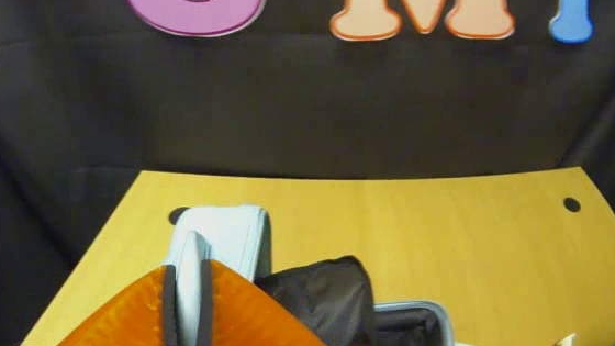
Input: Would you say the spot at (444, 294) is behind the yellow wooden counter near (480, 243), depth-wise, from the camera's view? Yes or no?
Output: No.
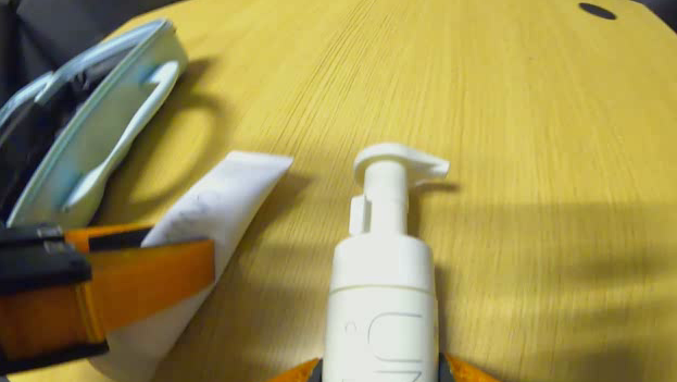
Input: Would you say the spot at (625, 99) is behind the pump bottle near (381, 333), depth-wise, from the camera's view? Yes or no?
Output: Yes.
